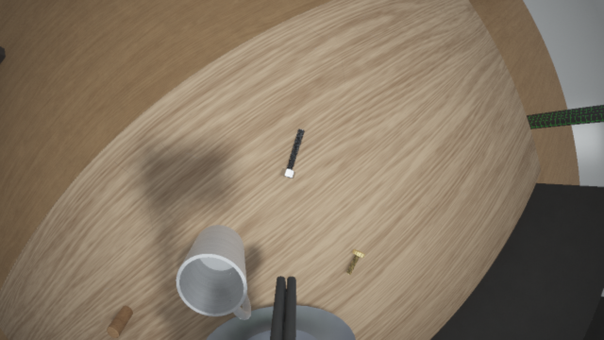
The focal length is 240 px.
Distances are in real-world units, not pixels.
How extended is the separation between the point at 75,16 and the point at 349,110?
1.642m

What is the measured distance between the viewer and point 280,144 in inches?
12.44

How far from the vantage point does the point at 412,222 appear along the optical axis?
371 mm

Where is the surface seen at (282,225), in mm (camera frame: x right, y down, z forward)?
(-26, 73, 318)

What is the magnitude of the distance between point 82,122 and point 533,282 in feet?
5.783

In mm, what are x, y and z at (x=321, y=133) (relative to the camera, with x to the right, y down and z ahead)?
(26, -49, 329)

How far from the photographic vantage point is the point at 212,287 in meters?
0.243

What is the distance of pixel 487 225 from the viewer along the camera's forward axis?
0.431m

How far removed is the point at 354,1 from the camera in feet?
1.123

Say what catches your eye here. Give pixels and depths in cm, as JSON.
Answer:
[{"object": "bolt", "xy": [293, 155], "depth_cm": 30.9}, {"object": "cylinder", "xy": [119, 322], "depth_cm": 21.8}, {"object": "mug", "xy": [215, 276], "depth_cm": 27.4}]

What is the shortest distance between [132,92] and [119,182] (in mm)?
920

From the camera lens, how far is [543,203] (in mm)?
489

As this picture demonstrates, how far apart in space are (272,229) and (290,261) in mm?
53

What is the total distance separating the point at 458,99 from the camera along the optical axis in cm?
40.0

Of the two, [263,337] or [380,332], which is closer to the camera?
[263,337]

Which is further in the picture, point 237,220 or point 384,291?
point 384,291

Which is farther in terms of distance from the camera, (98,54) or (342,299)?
(98,54)

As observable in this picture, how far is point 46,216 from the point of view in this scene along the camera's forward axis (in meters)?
0.224
